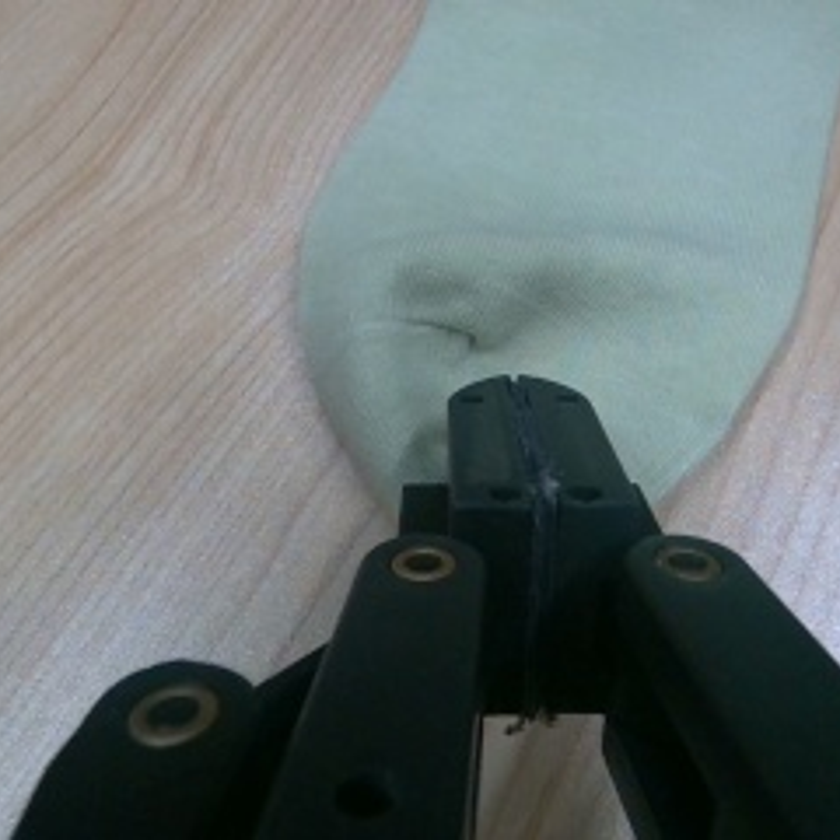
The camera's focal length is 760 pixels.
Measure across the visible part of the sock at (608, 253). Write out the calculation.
True size ~ 8.4 cm
Edge pixels: (302, 253), (806, 253)
Size in pixels = 806 - 302 = 504 px
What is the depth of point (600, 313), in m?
0.107
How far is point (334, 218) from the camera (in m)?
0.128
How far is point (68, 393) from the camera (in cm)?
12.2
